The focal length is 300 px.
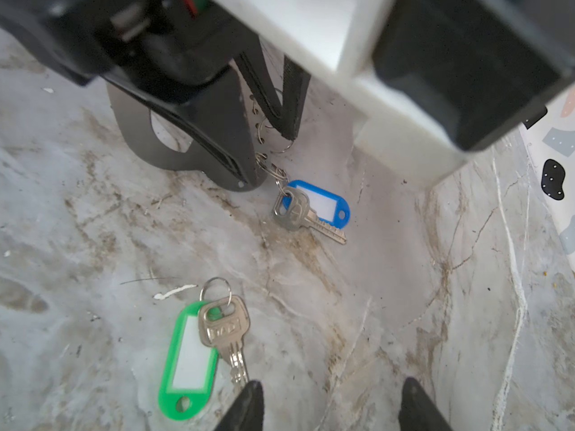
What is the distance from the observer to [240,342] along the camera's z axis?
0.525ft

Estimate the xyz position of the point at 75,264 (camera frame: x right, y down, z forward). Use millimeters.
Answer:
(-93, 21, 150)

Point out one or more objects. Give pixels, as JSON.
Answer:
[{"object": "keyring plate", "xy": [131, 143]}]

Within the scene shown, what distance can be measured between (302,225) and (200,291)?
70 millimetres

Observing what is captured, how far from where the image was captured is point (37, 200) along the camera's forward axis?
0.501 feet

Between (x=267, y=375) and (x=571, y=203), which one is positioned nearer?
(x=267, y=375)

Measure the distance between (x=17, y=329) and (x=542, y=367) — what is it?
0.356 metres

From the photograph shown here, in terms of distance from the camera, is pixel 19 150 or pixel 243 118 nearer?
pixel 243 118

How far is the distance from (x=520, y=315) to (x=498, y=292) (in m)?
0.031

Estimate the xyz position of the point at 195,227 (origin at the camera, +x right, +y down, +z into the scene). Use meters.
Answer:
(-0.048, 0.006, 0.172)

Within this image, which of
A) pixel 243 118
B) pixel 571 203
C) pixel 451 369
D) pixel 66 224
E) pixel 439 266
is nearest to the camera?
pixel 243 118

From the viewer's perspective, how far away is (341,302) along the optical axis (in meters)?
0.188

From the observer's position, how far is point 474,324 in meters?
0.222

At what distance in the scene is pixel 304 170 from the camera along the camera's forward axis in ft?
0.682

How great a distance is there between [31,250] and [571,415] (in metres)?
0.401

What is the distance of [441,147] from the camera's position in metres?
0.057

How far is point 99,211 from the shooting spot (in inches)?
6.28

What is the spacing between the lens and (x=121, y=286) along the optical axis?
15.3 centimetres
